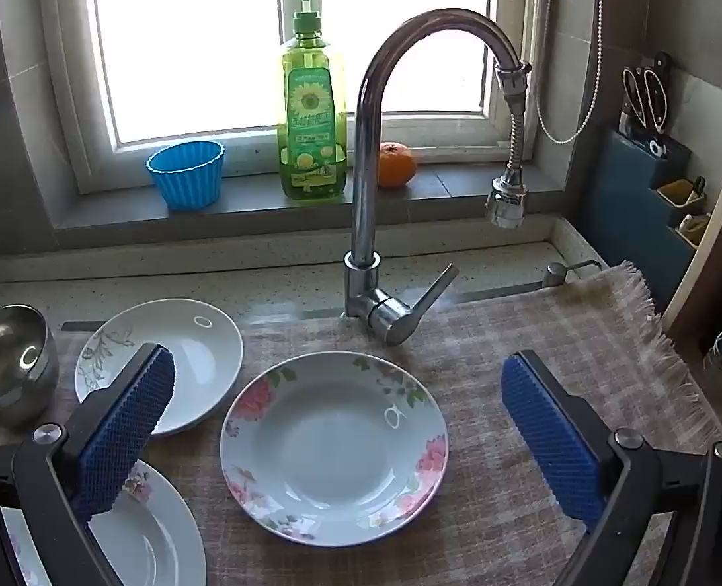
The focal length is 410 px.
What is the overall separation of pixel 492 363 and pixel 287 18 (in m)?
0.516

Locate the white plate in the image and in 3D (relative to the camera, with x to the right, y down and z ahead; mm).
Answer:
[195, 359], at (-171, 73, 399)

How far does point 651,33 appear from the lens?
1.297 ft

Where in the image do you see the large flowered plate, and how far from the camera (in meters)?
(149, 549), 0.234 meters

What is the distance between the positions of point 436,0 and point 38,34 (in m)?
0.623

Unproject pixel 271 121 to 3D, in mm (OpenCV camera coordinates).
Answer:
(-139, -266, 586)

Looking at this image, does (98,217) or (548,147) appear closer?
(98,217)

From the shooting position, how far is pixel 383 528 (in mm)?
256

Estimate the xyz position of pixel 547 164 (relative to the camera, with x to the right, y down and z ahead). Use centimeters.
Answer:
(31.5, -20.4, 60.7)

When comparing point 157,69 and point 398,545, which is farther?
point 157,69

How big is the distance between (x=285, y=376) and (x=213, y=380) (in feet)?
0.262

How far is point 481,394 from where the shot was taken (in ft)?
1.239

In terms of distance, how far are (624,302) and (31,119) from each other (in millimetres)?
834

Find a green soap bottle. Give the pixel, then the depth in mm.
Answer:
(311, 107), 449 mm

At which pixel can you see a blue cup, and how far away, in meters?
[188, 173], 0.470 meters

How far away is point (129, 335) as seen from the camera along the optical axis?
40.3cm

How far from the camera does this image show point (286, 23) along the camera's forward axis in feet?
1.557

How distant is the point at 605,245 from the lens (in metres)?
0.527

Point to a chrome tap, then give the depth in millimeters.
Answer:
[365,186], 352 millimeters

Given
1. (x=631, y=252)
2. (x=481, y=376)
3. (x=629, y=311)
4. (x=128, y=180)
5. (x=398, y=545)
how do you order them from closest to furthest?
(x=398, y=545) < (x=481, y=376) < (x=629, y=311) < (x=631, y=252) < (x=128, y=180)

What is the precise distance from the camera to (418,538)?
10.88 inches

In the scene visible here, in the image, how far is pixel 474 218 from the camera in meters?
0.581
